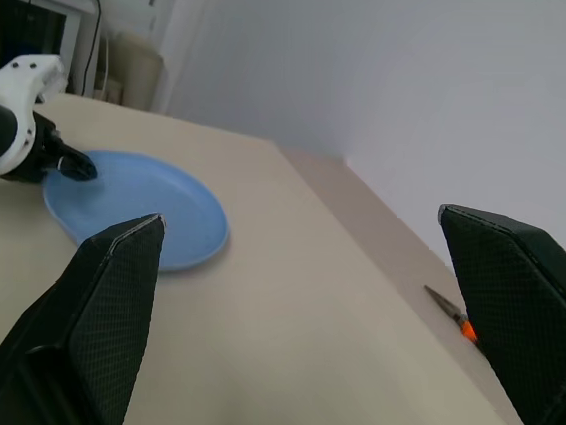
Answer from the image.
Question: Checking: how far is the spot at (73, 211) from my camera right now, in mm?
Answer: Roughly 363 mm.

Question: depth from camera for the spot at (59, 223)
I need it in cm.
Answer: It's 33.8 cm away.

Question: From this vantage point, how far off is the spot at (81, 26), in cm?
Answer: 102.2 cm.

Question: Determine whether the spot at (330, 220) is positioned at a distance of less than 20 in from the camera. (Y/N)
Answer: N

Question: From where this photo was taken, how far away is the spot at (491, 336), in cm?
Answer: Roughly 8.2 cm.

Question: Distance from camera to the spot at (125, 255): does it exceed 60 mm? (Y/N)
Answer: Y

